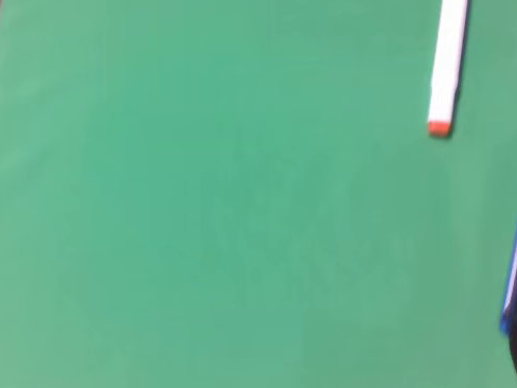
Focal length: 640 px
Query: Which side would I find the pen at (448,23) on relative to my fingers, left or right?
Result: I'd say right.
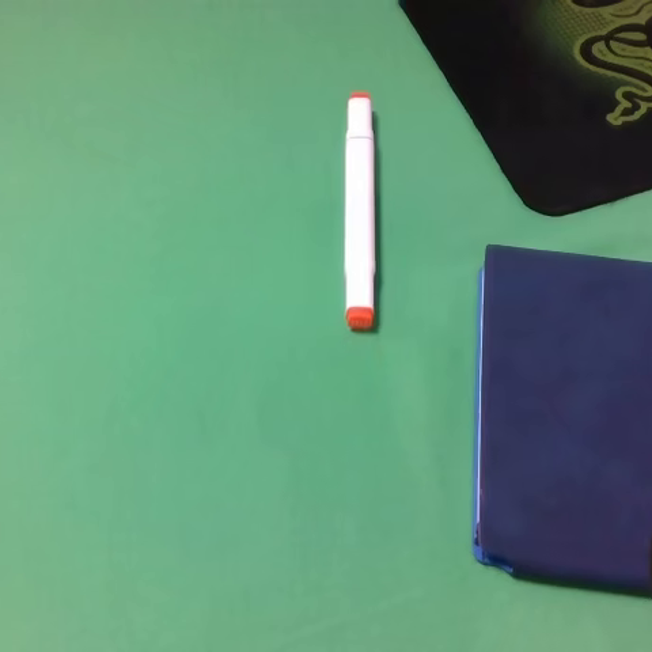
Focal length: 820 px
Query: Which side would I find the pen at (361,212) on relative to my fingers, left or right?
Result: I'd say right.
